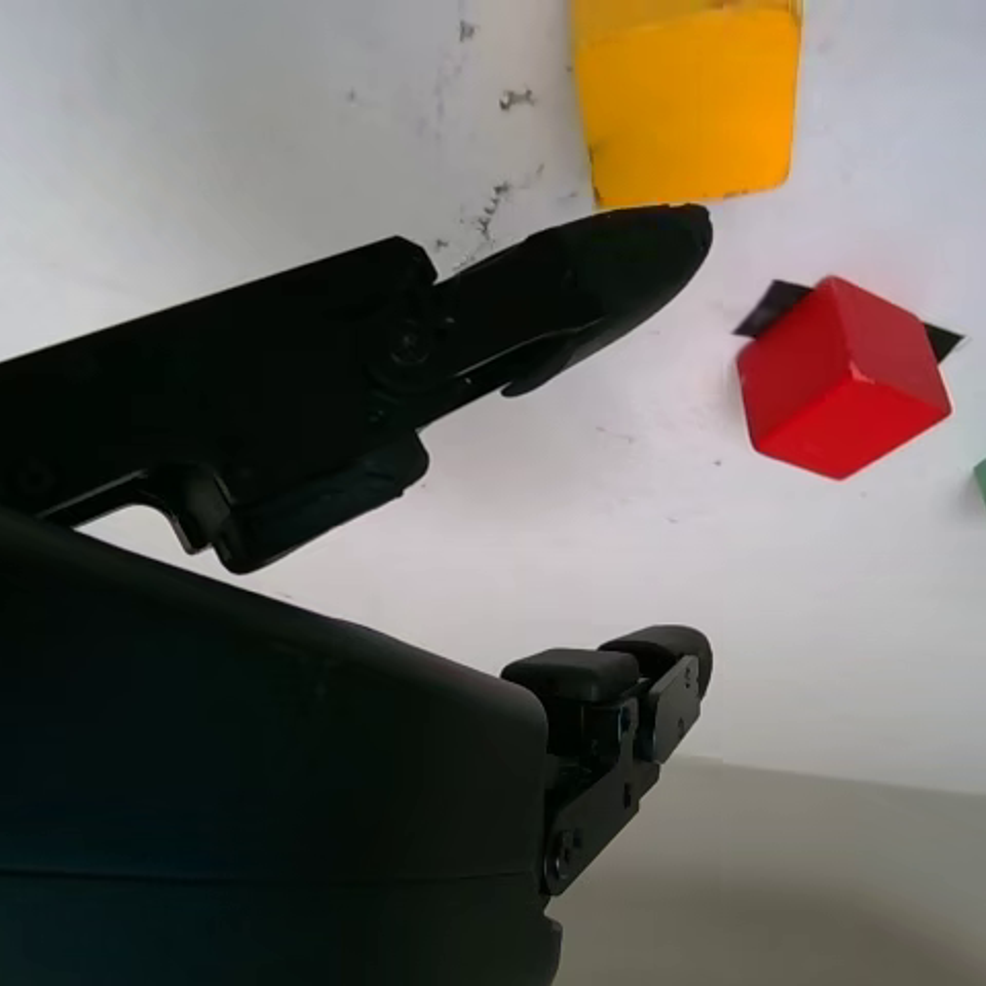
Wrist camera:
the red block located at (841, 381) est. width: 8 cm.
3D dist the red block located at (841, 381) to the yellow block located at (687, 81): 13 cm.
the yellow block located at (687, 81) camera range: 17 cm.
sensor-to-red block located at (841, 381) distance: 26 cm.
